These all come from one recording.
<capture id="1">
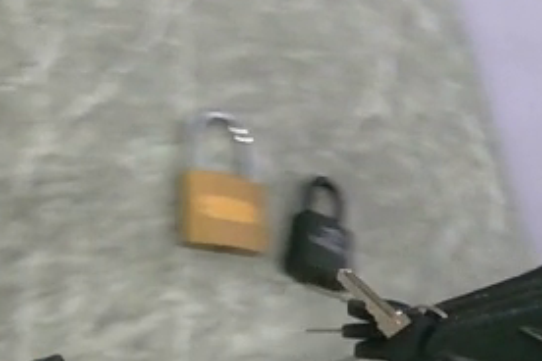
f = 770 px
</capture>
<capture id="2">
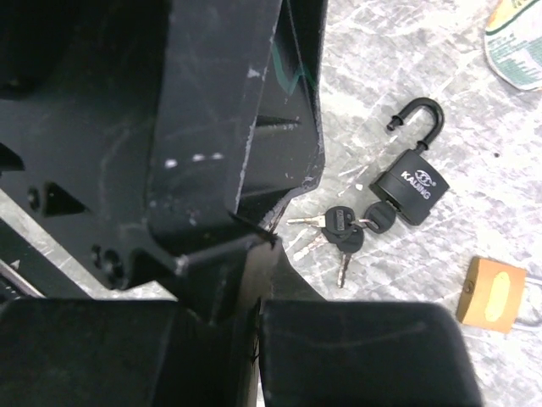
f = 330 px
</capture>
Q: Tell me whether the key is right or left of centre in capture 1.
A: Right.
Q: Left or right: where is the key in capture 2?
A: Right.
